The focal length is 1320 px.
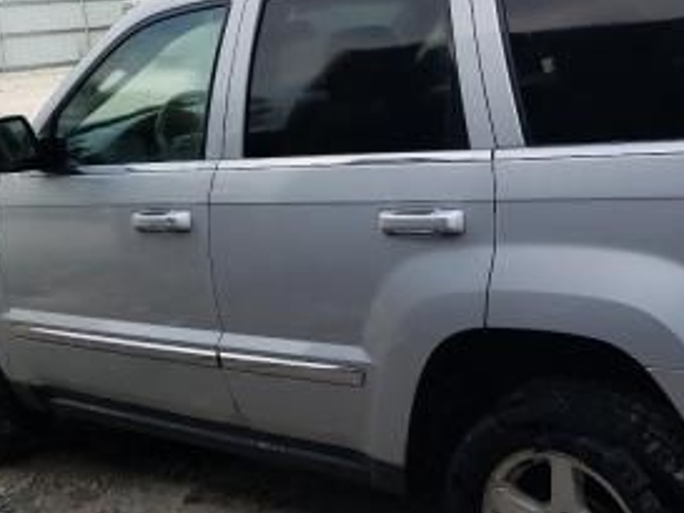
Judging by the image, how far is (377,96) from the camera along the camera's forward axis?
358cm

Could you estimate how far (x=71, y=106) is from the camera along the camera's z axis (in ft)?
15.4

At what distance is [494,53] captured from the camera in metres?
3.27

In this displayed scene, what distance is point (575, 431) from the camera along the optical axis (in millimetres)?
3096

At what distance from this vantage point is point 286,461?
4025mm

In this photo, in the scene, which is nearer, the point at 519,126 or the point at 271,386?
the point at 519,126

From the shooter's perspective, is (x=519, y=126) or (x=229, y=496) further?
(x=229, y=496)

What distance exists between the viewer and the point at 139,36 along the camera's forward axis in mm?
4478

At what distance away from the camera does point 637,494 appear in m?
2.99

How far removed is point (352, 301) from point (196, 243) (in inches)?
26.7

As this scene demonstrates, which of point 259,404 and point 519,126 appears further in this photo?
point 259,404

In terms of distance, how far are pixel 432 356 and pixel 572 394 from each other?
0.41 metres

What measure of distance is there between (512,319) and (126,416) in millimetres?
1895

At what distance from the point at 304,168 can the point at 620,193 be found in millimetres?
1074

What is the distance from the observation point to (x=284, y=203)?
3.74m

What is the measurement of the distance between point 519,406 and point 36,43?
3375 centimetres

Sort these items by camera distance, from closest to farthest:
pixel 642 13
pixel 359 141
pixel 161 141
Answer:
pixel 642 13
pixel 359 141
pixel 161 141

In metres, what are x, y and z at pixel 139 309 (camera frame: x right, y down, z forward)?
(-0.64, 0.17, 4.33)

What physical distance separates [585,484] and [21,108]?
2153cm

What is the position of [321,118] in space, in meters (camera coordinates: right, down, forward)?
(-0.05, -0.38, 3.72)

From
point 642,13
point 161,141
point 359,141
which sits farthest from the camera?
point 161,141

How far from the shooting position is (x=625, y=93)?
9.83 ft

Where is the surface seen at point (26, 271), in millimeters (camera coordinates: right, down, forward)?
(-1088, 54, 4776)
